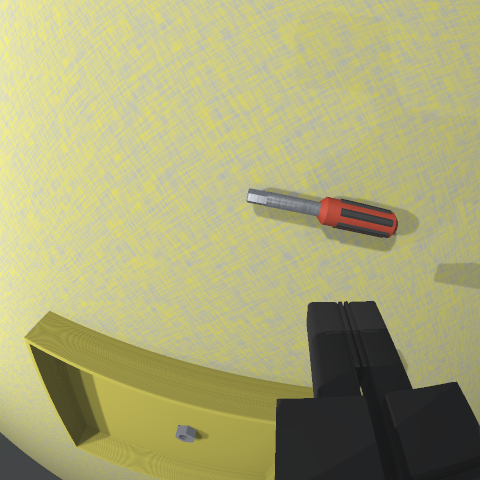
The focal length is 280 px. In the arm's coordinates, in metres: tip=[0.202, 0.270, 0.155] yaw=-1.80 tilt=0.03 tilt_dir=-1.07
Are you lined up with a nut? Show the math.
Nut: pixel (186, 431)
Where the gripper would land: (320, 251)
Offset right in the picture ~ -0.112 m
Offset up in the picture ~ -0.192 m
Picture right, in the arm's axes = (cos(yaw), sin(yaw)) = (cos(-1.80), sin(-1.80)) = (-0.227, -0.974)
Picture up, in the arm's axes = (-sin(yaw), cos(yaw)) = (0.974, -0.227)
Move = offset right * picture right + offset up * picture up = -0.112 * (-0.227, -0.974) + (-0.192) * (0.974, -0.227) = (-0.162, 0.153) m
Goal = tip + move = (0.202, 0.270) + (-0.162, 0.153) = (0.040, 0.423) m
Length of the move = sqrt((-0.162)**2 + 0.153**2) = 0.223 m
Lined up (within 0.02 m)? 0.223 >= 0.02, so no
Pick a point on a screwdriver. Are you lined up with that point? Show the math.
Screwdriver: pixel (333, 212)
Where the gripper would land: (320, 251)
Offset right in the picture ~ 0.003 m
Offset up in the picture ~ 0.028 m
Picture right, in the arm's axes = (cos(yaw), sin(yaw)) = (cos(-1.80), sin(-1.80)) = (-0.227, -0.974)
Picture up, in the arm's axes = (-sin(yaw), cos(yaw)) = (0.974, -0.227)
Move = offset right * picture right + offset up * picture up = 0.003 * (-0.227, -0.974) + 0.028 * (0.974, -0.227) = (0.027, -0.009) m
Goal = tip + move = (0.202, 0.270) + (0.027, -0.009) = (0.229, 0.261) m
Length of the move = sqrt(0.027**2 + (-0.009)**2) = 0.028 m
Lined up (within 0.02 m)? 0.028 >= 0.02, so no
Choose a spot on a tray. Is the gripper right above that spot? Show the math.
Tray: pixel (151, 421)
Where the gripper would land: (320, 251)
Offset right in the picture ~ -0.153 m
Offset up in the picture ~ -0.196 m
Picture right, in the arm's axes = (cos(yaw), sin(yaw)) = (cos(-1.80), sin(-1.80)) = (-0.227, -0.974)
Picture up, in the arm's axes = (-sin(yaw), cos(yaw)) = (0.974, -0.227)
Move = offset right * picture right + offset up * picture up = -0.153 * (-0.227, -0.974) + (-0.196) * (0.974, -0.227) = (-0.156, 0.194) m
Goal = tip + move = (0.202, 0.270) + (-0.156, 0.194) = (0.046, 0.464) m
Length of the move = sqrt((-0.156)**2 + 0.194**2) = 0.249 m
Lined up (within 0.02 m)? 0.249 >= 0.02, so no
